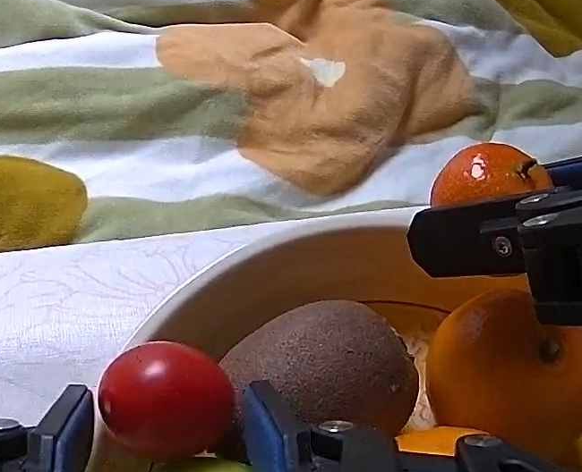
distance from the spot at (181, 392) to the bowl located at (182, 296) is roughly 2.2 inches
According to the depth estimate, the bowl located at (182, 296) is 7.5 inches from the camera.
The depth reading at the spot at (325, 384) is 6.9 inches.
